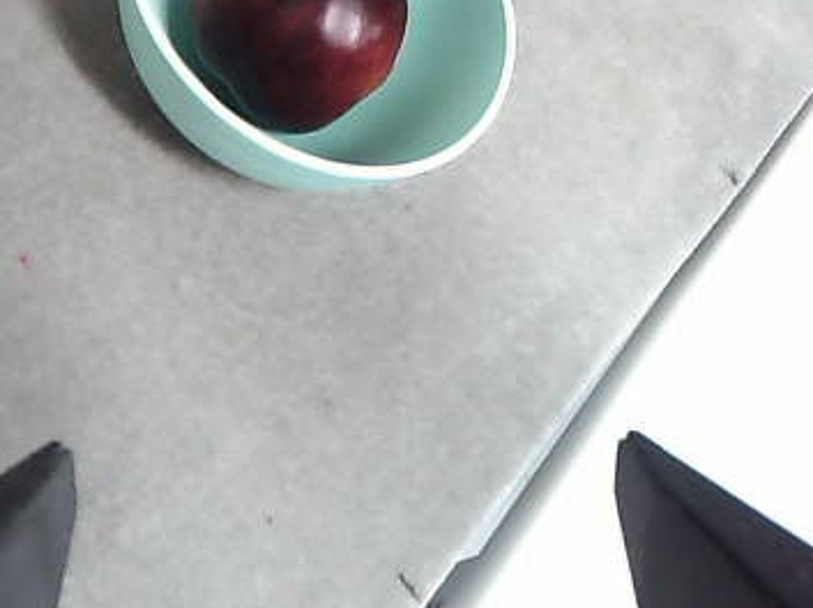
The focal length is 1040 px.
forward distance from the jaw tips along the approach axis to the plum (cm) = 17.9
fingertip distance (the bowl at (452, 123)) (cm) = 19.5
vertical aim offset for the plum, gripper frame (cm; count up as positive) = 2.2
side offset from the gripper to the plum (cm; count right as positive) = -1.4
